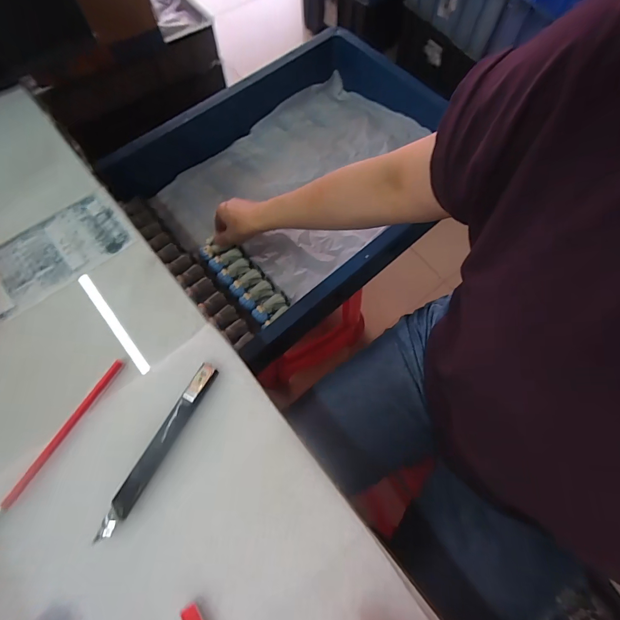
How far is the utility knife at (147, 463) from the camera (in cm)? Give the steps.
Edge pixels: (211, 364), (95, 542)
Real size across the line of sight ≈ 15.9 cm
Size in pixels = √((211 − 95)² + (542 − 364)²) = 212 px
Focal length ≈ 370 px
Distance = focal length × real size ÷ size in pixels = 370 × 15.9 ÷ 212 = 27.8 cm
